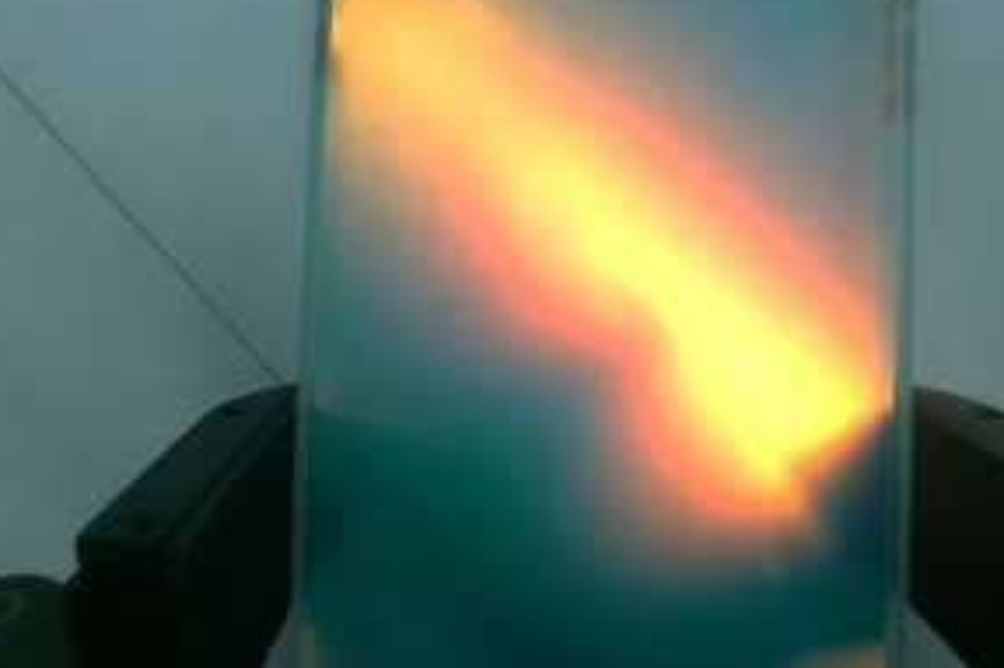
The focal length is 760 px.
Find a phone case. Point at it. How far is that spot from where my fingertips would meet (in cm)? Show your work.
Where the fingertips would meet: at (583, 439), depth: about 11.2 cm
Phone case: at (603, 445), depth: about 8.2 cm
Ahead = object depth - fingertip depth = 8.2 - 11.2 = -3.0 cm
Right of the fingertips: about 0.0 cm
Down from the fingertips: about -0.1 cm
Total distance = sqrt(ahead^2 + right^2 + down^2) = sqrt((-3.0)^2 + 0.0^2 + (-0.1)^2) = 3.0 cm
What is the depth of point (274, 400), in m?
0.083
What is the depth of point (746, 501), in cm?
8.1
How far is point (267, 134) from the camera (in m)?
0.106
